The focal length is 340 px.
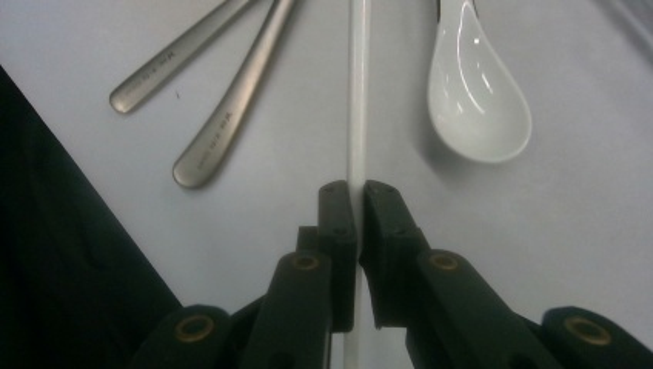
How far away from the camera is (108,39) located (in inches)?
6.28

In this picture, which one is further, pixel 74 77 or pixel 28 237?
pixel 28 237

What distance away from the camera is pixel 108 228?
0.186 m

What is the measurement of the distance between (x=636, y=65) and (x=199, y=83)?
21.1cm

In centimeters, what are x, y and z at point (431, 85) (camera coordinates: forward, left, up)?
(14.8, -4.7, 4.4)

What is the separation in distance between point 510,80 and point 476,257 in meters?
0.082

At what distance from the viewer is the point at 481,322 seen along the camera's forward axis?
0.052 meters

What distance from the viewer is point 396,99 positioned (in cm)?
15.9

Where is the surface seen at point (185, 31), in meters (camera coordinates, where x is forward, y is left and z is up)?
(0.159, 0.067, 0.073)

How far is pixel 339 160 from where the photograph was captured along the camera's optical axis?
158 mm

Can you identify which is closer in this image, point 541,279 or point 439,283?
point 439,283

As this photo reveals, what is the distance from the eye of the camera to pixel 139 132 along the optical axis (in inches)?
6.22

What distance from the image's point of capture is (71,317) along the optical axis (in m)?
0.194

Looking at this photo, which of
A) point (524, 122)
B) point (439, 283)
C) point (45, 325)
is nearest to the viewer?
point (439, 283)

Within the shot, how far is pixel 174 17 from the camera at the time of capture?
16.0 cm

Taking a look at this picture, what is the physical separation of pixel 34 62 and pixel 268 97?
113mm

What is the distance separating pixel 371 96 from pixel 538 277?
116mm

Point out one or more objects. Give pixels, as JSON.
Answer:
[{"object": "white chopstick", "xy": [356, 116]}]
